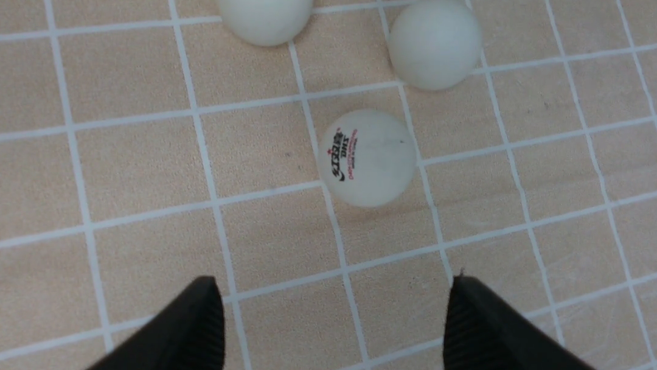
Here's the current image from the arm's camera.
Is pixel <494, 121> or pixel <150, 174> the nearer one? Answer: pixel <150, 174>
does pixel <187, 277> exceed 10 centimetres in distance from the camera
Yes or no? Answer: yes
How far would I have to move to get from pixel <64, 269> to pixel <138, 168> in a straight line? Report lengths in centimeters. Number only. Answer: 4.5
